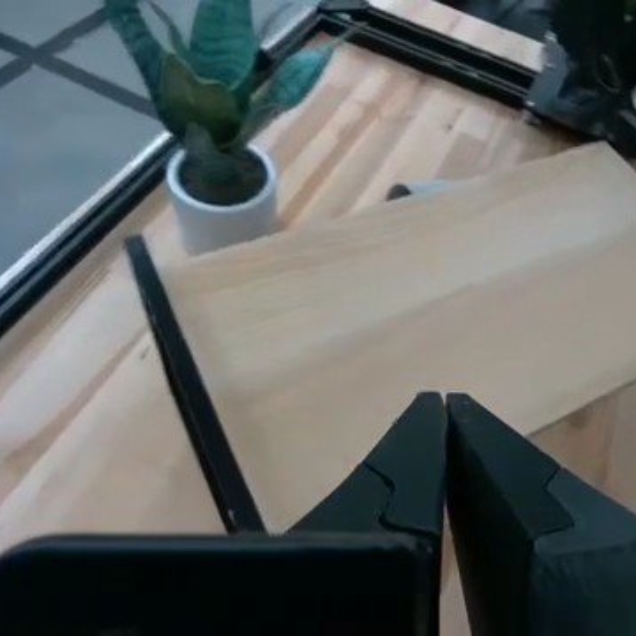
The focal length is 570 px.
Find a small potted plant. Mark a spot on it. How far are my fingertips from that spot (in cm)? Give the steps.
Where the fingertips would meet: at (454, 422), depth ≈ 11.0 cm
Small potted plant: at (214, 108), depth ≈ 40.4 cm
Forward = object depth - fingertip depth = 40.4 - 11.0 = 29.4 cm
Right of the fingertips ≈ -14.2 cm
Down from the fingertips ≈ -17.1 cm
Distance = sqrt(forward^2 + right^2 + down^2) = sqrt(29.4^2 + (-14.2)^2 + (-17.1)^2) = 36.9 cm
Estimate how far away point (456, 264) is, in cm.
39.6
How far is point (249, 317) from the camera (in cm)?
34.6
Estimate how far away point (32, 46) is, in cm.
205.7
